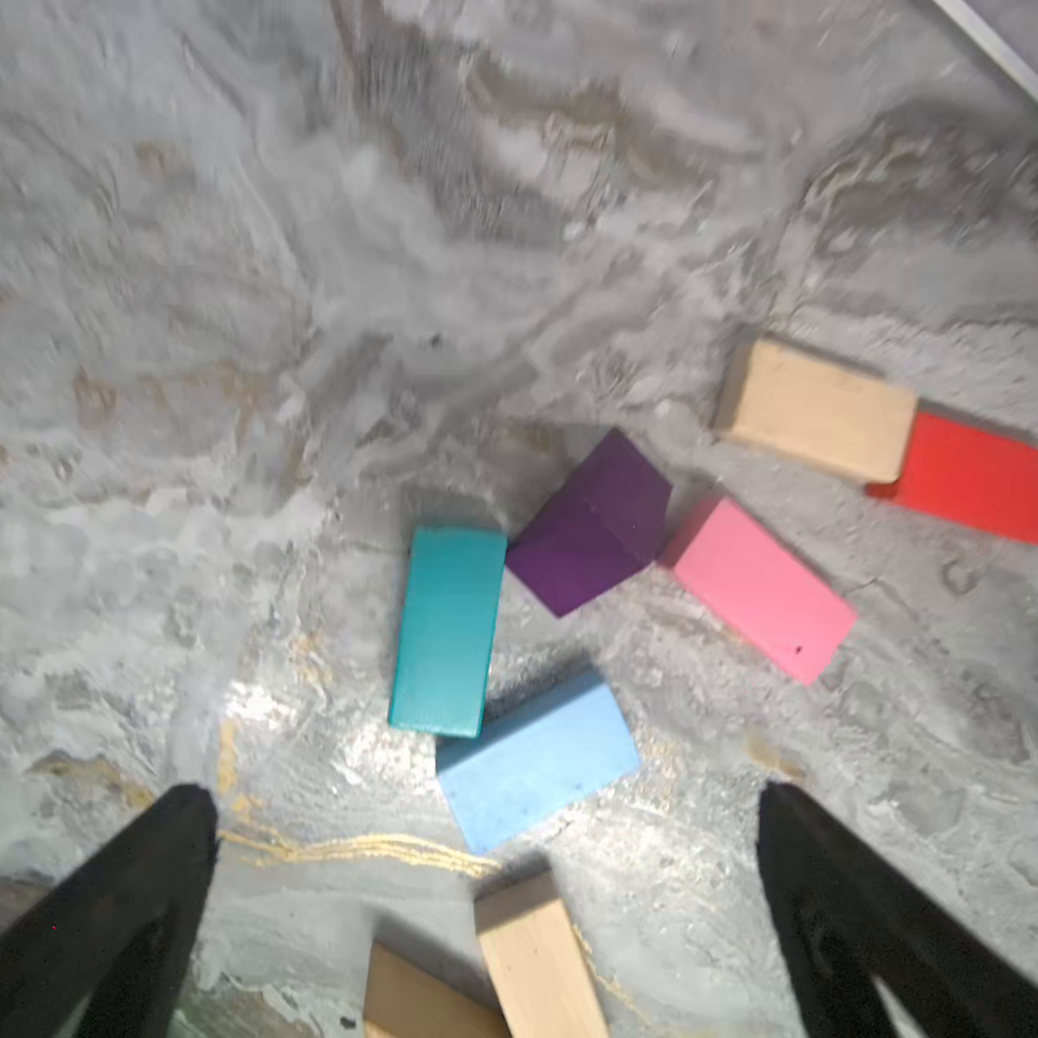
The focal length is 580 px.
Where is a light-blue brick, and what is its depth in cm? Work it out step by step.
Position in the image: (536, 759)
Endpoints: (448, 804), (621, 710)
Size in pixels = sqrt((621 - 448)**2 + (804 - 710)**2) = 197 px
Actual size ~ 6.1 cm
Distance = focal length * actual size / size in pixels = 580 * 6.1 / 197 = 18.0 cm
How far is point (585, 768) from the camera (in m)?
0.186
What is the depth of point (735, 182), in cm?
20.0
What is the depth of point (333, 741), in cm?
19.4
